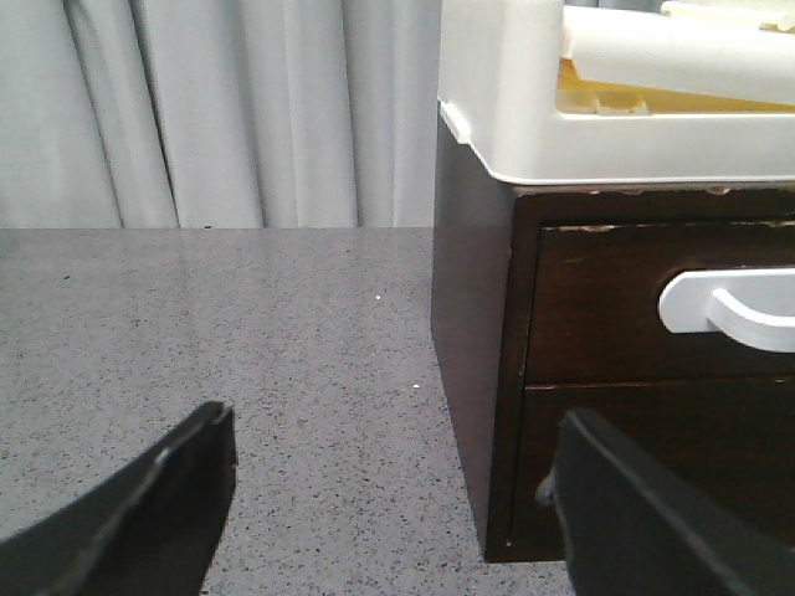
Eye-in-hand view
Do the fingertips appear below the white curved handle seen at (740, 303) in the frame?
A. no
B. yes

B.

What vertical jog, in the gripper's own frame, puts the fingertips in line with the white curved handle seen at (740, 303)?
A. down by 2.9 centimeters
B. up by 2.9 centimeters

A.

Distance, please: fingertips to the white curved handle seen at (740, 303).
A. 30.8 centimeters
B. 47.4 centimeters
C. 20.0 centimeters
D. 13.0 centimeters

C.

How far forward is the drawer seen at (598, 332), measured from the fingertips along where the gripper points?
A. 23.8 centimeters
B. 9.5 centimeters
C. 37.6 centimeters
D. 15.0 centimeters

D.

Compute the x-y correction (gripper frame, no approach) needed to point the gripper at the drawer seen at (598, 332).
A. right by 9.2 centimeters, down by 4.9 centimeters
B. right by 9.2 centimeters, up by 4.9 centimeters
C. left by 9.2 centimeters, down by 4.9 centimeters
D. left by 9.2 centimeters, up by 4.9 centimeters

A.

